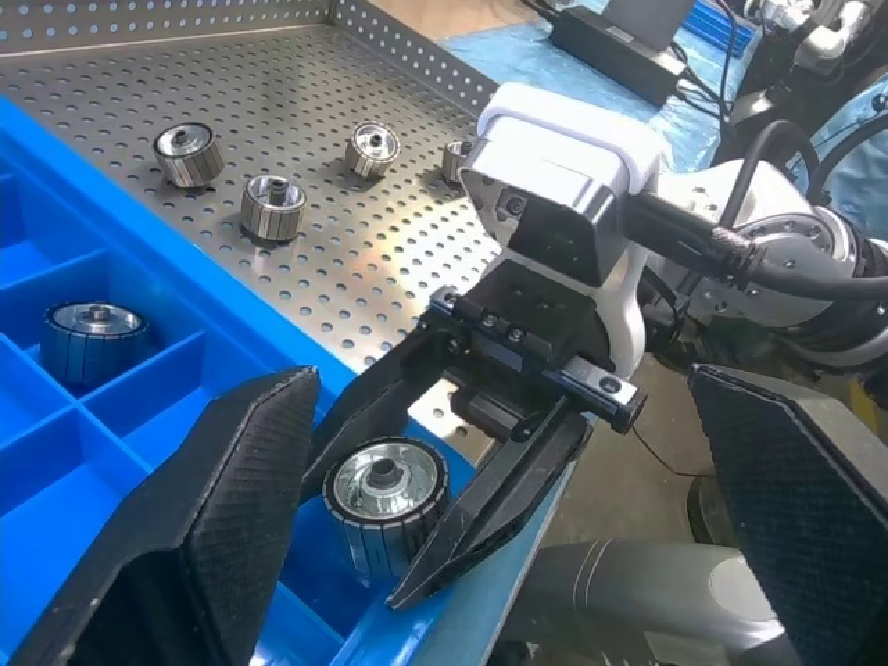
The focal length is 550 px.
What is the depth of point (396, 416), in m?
0.179
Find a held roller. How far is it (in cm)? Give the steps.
Pixel: (386, 500)
Endpoints: (341, 529), (449, 478)
Size in the image = sqrt((449 - 341)^2 + (529 - 478)^2) = 119 px
Physical size ≈ 3.2 cm
Depth = focal length * physical size / size in the image = 550 * 3.2 / 119 = 14.8 cm
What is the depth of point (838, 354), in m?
0.265
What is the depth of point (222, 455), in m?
0.067
